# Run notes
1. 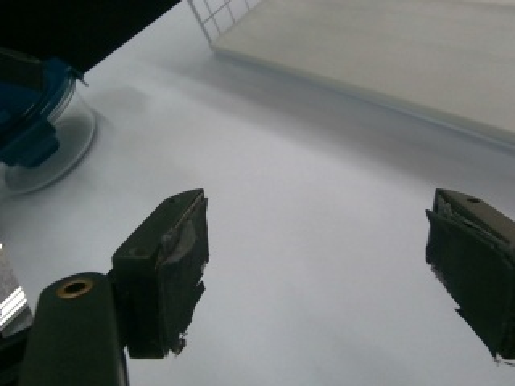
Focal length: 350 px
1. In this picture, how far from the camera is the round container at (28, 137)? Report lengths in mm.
318
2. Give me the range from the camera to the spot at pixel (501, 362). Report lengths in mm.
152
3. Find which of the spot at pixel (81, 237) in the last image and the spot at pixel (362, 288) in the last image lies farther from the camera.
spot at pixel (81, 237) in the last image
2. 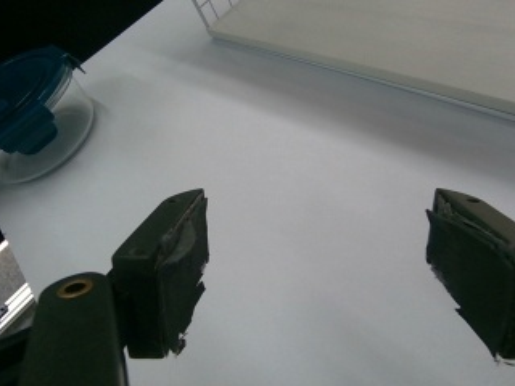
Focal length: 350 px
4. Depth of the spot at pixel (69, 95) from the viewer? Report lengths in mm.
441
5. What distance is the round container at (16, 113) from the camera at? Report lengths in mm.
318
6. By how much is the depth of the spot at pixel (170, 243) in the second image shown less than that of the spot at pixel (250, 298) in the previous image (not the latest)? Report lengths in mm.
145
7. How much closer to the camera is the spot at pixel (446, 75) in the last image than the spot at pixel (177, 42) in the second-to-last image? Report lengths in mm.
231
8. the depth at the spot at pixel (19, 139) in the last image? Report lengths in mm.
318
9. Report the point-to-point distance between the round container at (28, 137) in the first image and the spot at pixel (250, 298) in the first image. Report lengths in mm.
243
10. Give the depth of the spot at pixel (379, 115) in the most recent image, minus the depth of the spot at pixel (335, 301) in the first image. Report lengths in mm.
52
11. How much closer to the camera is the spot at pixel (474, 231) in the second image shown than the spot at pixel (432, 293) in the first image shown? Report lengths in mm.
105
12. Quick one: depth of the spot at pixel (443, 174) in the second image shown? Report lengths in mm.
207
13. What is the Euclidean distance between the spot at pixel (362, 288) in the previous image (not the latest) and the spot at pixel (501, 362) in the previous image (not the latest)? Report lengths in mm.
74
